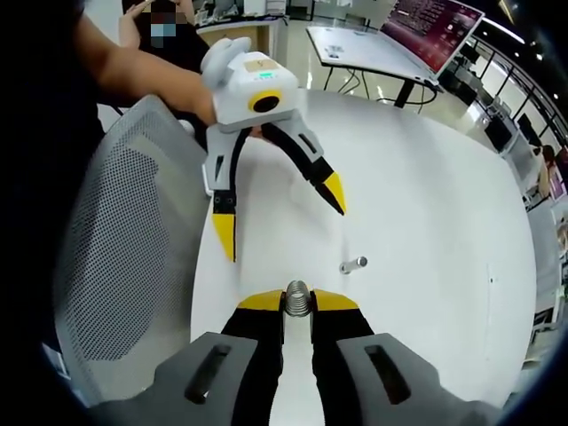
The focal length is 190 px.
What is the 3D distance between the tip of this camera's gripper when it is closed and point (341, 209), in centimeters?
11.6

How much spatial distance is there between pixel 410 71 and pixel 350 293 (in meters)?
0.424

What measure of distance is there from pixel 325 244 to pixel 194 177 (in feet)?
0.709

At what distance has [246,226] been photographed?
25.3 cm

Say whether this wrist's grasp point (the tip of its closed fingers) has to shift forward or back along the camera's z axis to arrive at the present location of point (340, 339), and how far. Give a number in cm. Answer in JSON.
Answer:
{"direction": "back", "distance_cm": 6.7}

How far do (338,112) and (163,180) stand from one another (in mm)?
373

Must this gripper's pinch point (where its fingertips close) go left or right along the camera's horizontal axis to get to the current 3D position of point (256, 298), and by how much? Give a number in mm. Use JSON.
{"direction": "left", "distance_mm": 24}

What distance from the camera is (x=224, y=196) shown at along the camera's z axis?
0.557 ft

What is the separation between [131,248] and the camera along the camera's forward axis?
159 mm

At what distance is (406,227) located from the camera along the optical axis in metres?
0.263

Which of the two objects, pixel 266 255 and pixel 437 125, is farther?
pixel 437 125

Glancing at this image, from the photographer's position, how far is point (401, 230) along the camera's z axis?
0.261 metres

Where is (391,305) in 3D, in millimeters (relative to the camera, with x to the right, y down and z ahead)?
(140, 134, 210)

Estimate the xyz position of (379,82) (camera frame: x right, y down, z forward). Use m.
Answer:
(1.165, -1.681, 1.869)

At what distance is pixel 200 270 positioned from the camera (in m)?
0.223

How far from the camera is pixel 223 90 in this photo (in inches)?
4.84

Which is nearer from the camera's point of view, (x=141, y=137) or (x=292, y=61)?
(x=141, y=137)

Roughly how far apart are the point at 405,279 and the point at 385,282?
0.117 feet

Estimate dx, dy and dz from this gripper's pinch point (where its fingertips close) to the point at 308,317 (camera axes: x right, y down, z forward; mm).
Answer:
(17, 71, 80)

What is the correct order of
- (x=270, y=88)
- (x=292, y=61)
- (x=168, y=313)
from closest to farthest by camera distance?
1. (x=270, y=88)
2. (x=168, y=313)
3. (x=292, y=61)

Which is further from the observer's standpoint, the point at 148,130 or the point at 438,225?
the point at 438,225

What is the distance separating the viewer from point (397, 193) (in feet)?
0.951

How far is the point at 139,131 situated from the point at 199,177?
0.124 m

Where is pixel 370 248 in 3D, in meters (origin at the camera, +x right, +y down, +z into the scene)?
(0.112, 0.055, 0.247)

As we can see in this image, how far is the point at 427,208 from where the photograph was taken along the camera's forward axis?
0.924 ft

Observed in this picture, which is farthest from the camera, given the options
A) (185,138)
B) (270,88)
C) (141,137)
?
(185,138)

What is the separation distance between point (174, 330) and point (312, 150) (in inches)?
11.83
